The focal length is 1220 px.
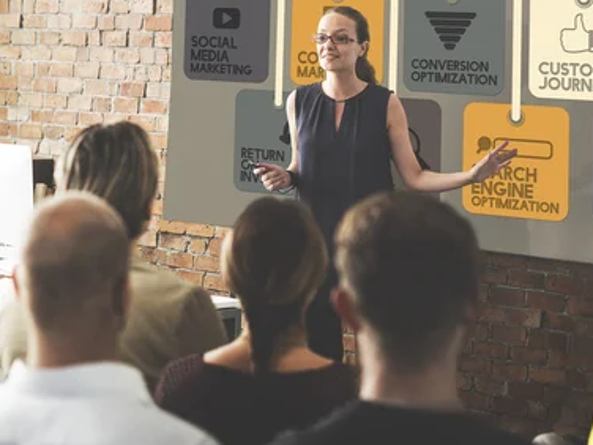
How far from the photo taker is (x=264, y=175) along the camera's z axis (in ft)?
13.4

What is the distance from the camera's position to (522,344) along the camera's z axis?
4504mm

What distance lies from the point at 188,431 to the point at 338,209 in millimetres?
2525

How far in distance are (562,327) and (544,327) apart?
7 centimetres

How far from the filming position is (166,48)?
550 cm

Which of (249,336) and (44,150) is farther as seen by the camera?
(44,150)

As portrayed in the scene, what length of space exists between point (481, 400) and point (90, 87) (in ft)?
7.99

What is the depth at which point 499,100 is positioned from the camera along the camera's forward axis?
412 centimetres

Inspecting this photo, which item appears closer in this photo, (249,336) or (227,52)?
(249,336)

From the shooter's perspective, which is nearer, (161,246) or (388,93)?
(388,93)

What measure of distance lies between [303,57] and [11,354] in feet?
7.79

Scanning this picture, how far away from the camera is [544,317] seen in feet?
14.5

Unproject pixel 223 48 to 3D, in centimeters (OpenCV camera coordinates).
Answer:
(-28, -68, 474)

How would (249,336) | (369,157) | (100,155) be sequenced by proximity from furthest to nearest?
(369,157) → (100,155) → (249,336)

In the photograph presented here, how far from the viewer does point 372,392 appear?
140cm

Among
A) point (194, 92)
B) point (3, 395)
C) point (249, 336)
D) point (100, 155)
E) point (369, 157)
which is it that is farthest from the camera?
point (194, 92)

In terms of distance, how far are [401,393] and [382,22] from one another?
10.2 feet

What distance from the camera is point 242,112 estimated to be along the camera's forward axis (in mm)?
4713

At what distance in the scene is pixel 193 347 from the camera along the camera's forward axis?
2.36 m

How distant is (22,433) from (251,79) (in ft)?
10.5

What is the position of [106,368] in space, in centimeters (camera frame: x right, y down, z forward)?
(-25, 19, 160)

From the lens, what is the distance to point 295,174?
164 inches

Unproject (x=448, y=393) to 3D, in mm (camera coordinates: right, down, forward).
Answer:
(173, 195, 1394)
